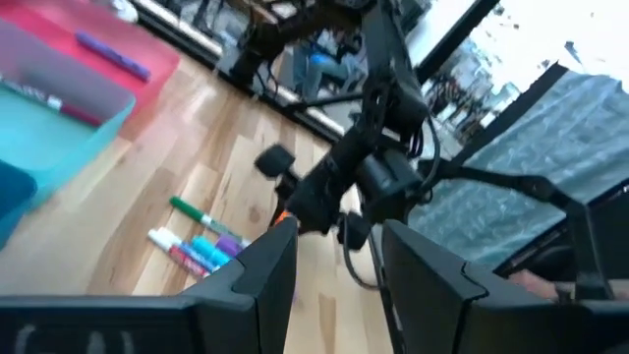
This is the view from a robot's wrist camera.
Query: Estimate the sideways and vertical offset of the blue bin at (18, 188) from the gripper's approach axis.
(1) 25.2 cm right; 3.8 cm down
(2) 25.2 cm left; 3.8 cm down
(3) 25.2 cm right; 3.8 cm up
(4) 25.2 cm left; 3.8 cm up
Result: (2)
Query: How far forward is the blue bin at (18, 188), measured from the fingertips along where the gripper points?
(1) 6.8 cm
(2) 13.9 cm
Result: (2)
